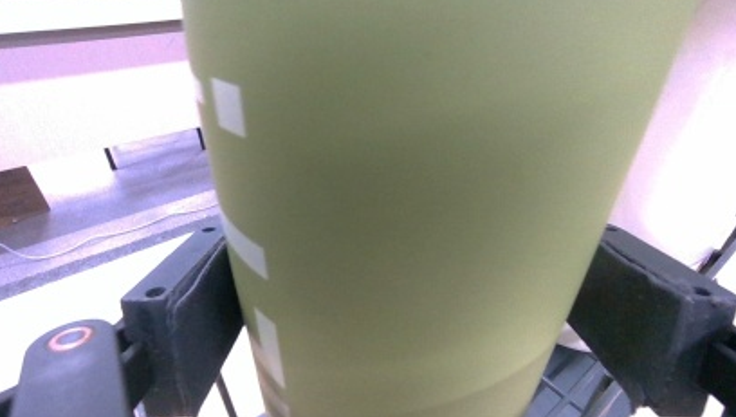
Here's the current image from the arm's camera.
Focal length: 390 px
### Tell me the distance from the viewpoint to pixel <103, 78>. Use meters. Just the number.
1.19

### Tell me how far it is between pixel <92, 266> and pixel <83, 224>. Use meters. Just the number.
0.30

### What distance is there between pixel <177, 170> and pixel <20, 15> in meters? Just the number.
0.90

